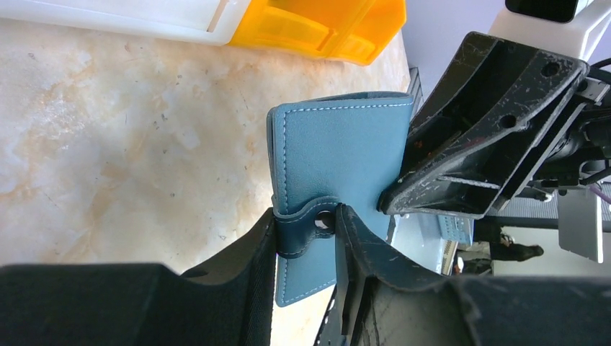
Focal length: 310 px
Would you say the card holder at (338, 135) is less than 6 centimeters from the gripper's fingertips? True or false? true
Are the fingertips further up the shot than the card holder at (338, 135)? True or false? false
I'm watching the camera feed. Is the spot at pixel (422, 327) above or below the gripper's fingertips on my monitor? below
